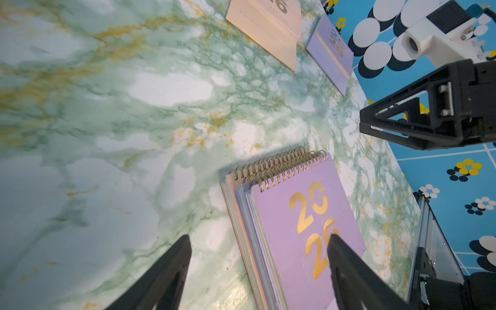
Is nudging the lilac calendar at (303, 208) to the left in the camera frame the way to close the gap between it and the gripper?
yes

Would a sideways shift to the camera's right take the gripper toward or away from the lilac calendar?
toward

